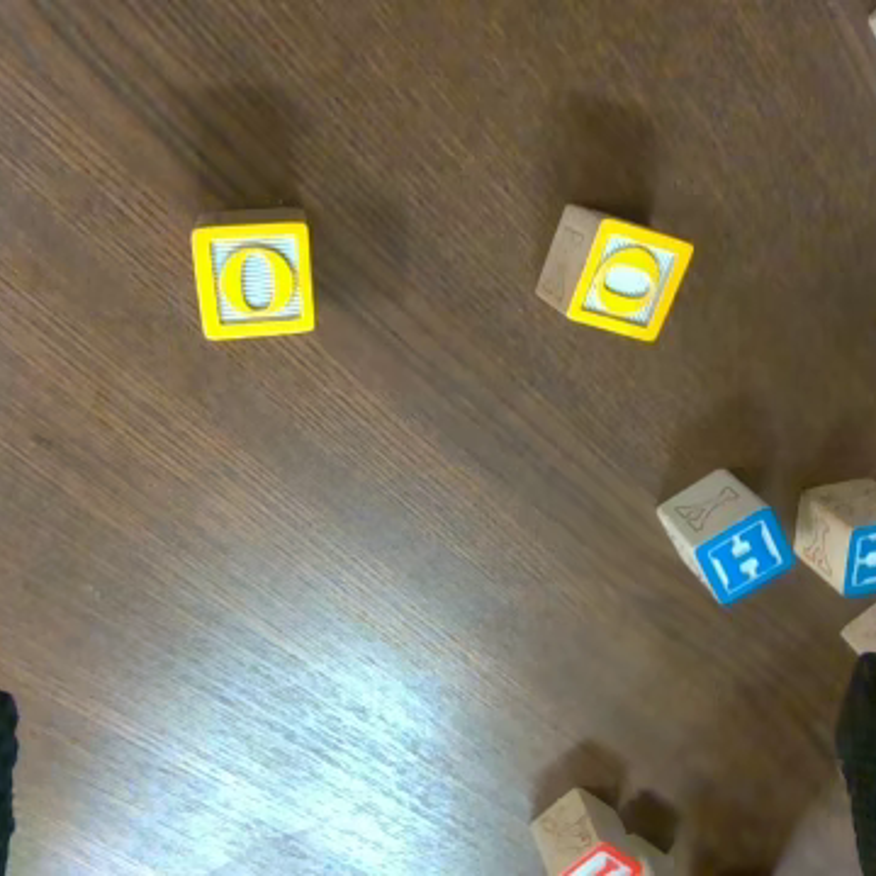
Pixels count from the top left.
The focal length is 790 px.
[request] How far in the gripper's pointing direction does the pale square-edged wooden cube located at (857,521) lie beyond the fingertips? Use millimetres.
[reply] 168 millimetres.
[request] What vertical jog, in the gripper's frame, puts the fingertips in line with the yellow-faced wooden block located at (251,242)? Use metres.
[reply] It's 0.028 metres up.
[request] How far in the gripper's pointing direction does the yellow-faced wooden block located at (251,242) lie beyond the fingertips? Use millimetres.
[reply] 138 millimetres.
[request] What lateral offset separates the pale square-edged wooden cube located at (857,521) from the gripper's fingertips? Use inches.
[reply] From here, 6.4 inches to the right.
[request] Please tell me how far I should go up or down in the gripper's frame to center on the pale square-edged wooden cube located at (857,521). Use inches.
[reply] You'd move 3.0 inches down.
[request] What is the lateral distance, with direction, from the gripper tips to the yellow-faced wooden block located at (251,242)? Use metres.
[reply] It comes to 0.039 metres to the left.
